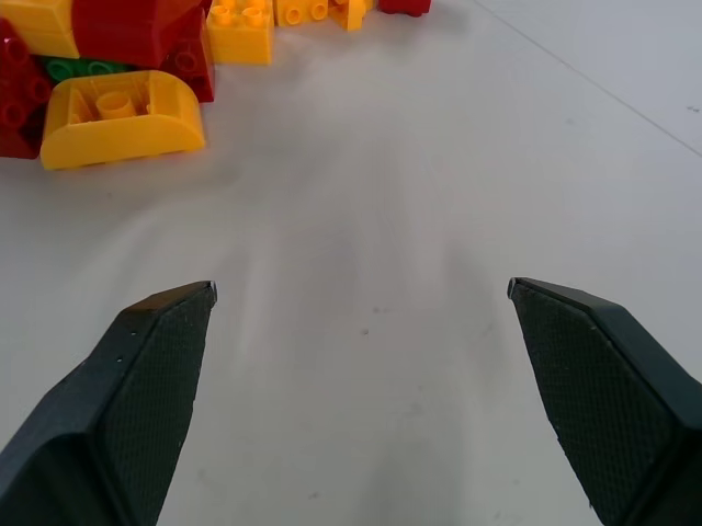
Q1. I'd like the distance from the camera to the green block. Tell me briefly.
A1. Approximately 16.0 centimeters.

Q2. I'd like the distance from the camera to the rounded yellow brick. Tell me briefly.
A2. Approximately 15.3 centimeters.

Q3. Looking at the rounded yellow brick, how wide is it? Tell me briefly.
A3. That'd be about 3.1 centimeters.

